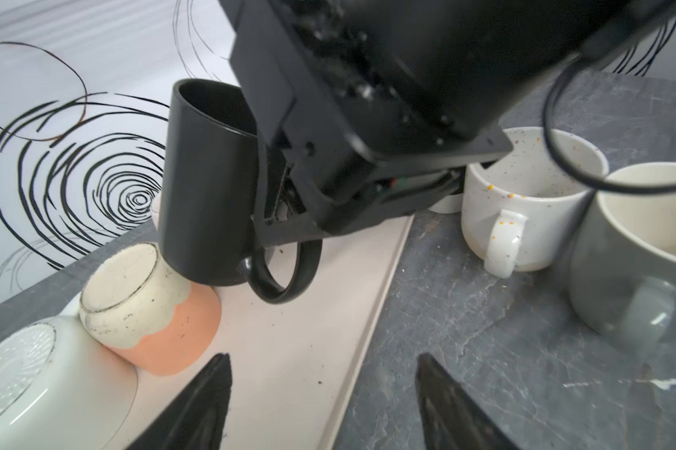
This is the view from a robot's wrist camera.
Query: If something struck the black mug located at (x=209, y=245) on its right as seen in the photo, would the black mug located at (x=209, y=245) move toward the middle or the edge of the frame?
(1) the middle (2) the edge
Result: 2
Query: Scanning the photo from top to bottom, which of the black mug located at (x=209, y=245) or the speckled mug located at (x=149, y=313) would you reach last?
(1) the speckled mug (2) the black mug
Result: 1
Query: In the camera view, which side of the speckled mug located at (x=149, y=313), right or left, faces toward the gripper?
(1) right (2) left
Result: 1
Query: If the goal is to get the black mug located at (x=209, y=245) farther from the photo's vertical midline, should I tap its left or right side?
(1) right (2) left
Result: 1
